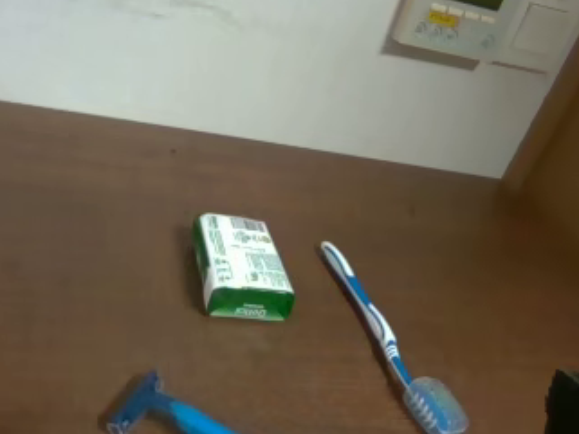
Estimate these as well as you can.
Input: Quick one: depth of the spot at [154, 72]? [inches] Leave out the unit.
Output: 23
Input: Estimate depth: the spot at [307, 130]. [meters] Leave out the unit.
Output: 0.68
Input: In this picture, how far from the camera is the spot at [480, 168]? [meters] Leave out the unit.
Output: 0.79
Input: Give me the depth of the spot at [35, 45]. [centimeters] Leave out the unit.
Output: 54
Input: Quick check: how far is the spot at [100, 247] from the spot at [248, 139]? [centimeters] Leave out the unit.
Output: 29
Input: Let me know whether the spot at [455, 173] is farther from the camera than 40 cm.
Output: yep
